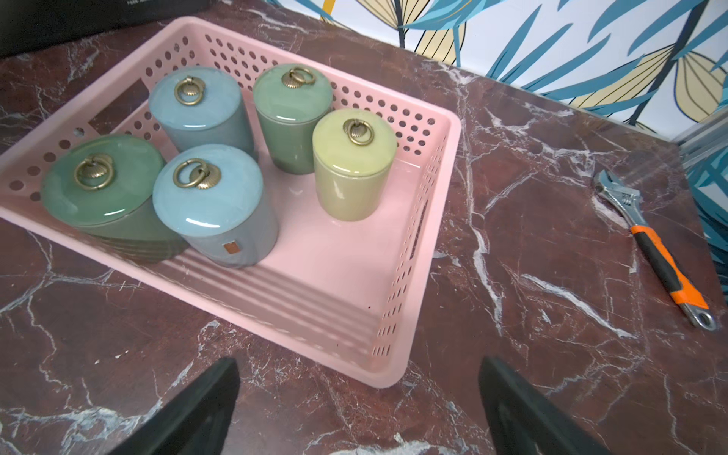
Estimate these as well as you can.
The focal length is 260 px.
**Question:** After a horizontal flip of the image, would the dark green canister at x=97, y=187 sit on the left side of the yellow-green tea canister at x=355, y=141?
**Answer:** no

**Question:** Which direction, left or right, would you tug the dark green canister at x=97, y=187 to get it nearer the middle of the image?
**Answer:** right

